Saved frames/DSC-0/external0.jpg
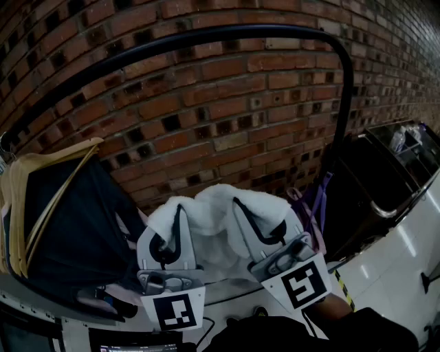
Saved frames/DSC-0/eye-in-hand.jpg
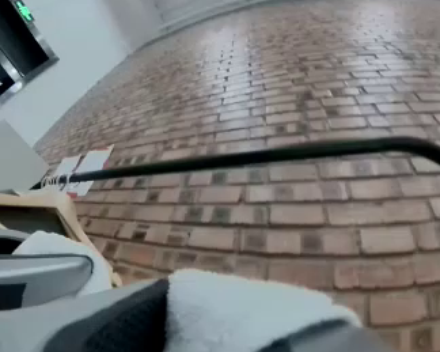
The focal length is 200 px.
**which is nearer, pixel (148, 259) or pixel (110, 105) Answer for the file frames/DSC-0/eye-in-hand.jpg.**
pixel (148, 259)

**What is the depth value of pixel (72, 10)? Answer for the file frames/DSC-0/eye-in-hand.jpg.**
197.0 centimetres

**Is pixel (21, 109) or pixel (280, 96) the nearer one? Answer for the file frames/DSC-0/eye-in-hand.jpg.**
pixel (280, 96)

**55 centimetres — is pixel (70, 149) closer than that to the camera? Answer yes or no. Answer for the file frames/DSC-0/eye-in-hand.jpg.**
no

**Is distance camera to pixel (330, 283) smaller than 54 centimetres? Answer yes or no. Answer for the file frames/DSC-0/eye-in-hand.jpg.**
yes

